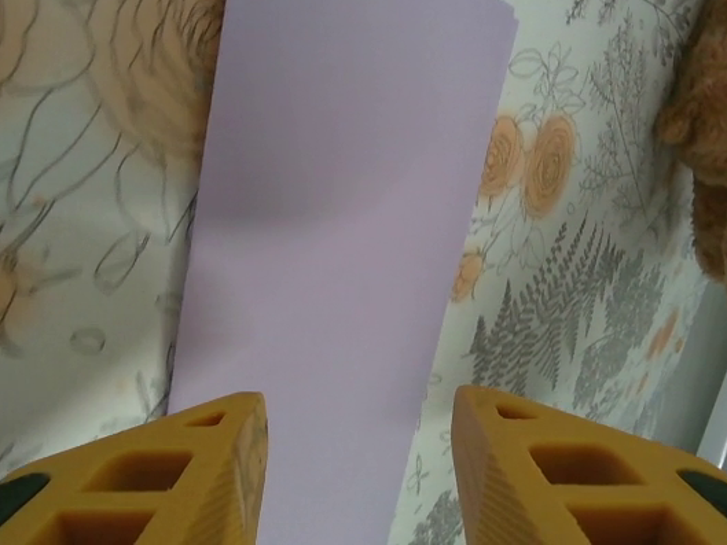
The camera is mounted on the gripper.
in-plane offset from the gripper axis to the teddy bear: 0.17 metres to the right, 0.01 metres up
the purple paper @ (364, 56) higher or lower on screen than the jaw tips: higher
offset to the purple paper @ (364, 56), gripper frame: 0.00 metres to the right, 0.05 metres up, 0.05 metres forward
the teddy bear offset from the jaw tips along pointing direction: 0.18 metres
